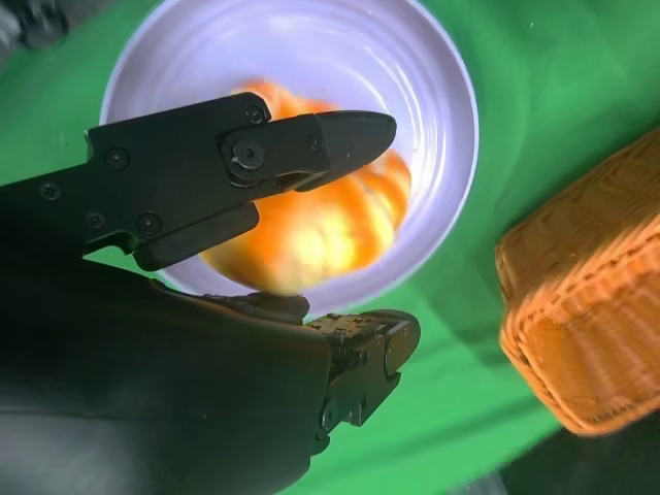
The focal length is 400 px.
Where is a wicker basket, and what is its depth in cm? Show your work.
Location: (588, 321)
Endpoints: (578, 179), (578, 434)
Span in pixels = 434 - 179 = 255 px
True span ~ 18.6 cm
Distance from the camera = focal length * true span / span in pixels = 400 * 18.6 / 255 = 29.2 cm
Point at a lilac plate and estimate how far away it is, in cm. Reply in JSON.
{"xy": [310, 53], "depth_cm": 19.7}
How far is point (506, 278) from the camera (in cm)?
26.5
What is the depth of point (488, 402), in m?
0.391
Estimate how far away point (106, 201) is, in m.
0.067
